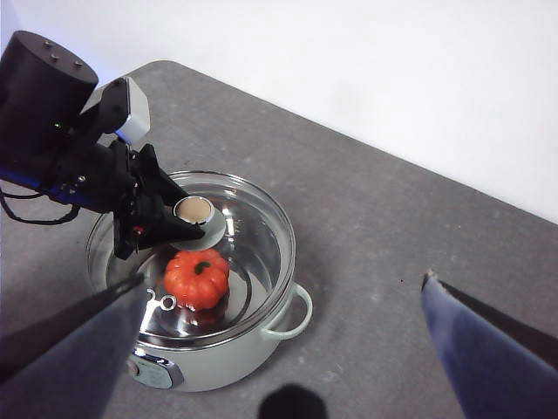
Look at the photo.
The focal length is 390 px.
1. Toward the orange pumpkin, does the pot near column 218, row 359 need to move up or down in the image?
Up.
2. Which way — right or left — should the gripper move to back off from the lid?
Right.
3. What displacement of the orange pumpkin near column 196, row 278, in camera-frame left/right, up/down and forward/back, would make it coincide with the lid near column 253, row 227? Measure in cm. A rough figure will do.
Right: 6 cm, up: 6 cm and forward: 7 cm.
4. Answer left or right: which side of the pot near column 218, row 359 is the hand on in the photo?
Right.
